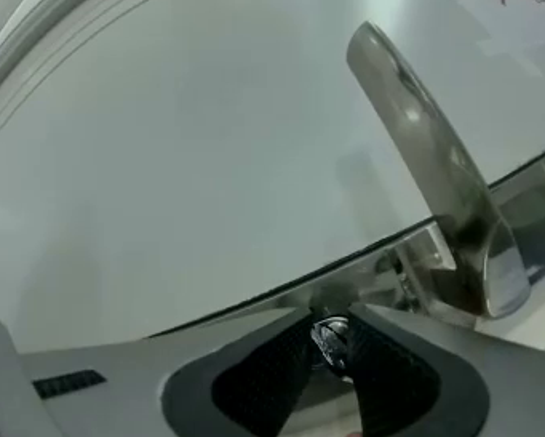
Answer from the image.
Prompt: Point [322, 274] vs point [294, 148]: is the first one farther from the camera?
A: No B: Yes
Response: A

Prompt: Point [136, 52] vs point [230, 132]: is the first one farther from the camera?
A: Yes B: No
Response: A

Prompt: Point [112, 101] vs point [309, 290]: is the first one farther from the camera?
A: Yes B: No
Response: A

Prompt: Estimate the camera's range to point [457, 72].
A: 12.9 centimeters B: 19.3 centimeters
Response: A

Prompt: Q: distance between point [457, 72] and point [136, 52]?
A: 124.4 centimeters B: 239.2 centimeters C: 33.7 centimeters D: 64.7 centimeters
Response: C

